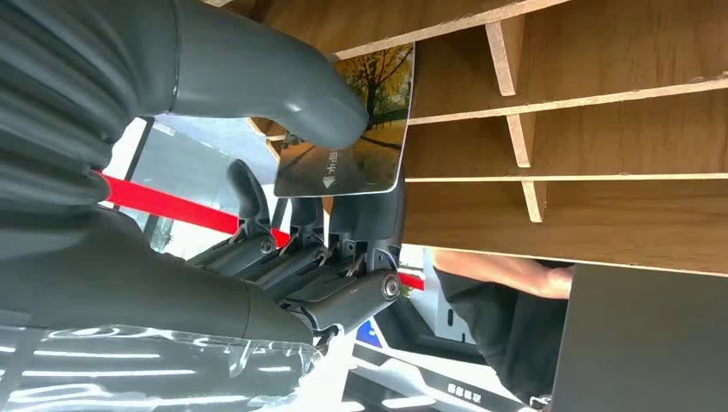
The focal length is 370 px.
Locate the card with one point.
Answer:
[385,130]

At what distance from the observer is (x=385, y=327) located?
100.4 cm
